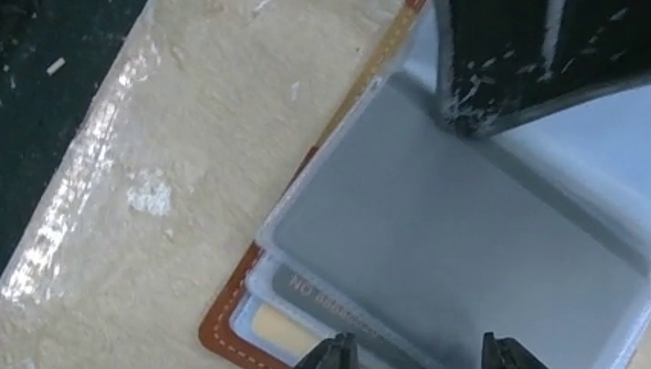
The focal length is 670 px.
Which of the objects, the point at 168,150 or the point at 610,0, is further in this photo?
the point at 168,150

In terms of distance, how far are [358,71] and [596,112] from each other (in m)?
0.06

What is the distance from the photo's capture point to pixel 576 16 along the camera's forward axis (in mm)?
117

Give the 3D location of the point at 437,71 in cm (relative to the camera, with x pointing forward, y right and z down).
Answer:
(14.8, 2.6, -2.5)

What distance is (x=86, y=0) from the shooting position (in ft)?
0.63

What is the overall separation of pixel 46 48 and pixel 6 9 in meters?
0.01

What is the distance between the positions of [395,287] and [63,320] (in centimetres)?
8.3

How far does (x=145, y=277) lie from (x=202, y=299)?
0.01 m

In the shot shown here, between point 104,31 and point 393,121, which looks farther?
point 104,31

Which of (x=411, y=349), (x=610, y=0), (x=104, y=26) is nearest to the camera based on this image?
(x=610, y=0)

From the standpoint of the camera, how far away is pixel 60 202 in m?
0.17

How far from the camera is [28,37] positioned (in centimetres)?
19.2

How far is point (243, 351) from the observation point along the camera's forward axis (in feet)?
0.57

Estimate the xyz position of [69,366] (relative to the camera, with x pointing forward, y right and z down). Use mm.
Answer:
(175, -63, 46)

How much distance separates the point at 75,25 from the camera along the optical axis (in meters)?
0.19

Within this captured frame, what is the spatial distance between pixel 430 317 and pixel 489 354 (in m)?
0.03

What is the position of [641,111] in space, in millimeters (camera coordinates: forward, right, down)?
(164, 82, -19)

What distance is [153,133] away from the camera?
0.576 feet

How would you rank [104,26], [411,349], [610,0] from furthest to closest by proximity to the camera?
[104,26] > [411,349] > [610,0]

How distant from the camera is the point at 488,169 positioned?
162 millimetres

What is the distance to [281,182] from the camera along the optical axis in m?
0.18

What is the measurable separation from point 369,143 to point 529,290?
0.05m

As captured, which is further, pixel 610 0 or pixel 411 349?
pixel 411 349
